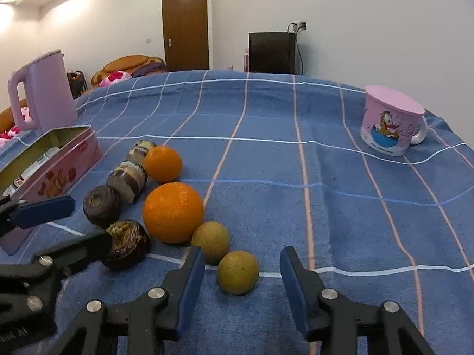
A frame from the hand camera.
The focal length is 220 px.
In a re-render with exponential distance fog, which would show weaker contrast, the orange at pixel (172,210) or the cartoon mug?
the cartoon mug
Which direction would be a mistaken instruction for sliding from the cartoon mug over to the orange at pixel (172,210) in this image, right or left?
right
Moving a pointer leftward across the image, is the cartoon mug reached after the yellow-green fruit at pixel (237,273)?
no
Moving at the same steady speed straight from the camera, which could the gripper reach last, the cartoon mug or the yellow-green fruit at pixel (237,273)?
the cartoon mug
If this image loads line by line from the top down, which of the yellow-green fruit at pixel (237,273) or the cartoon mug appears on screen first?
the cartoon mug
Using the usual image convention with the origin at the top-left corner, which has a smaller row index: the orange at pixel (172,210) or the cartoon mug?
the cartoon mug
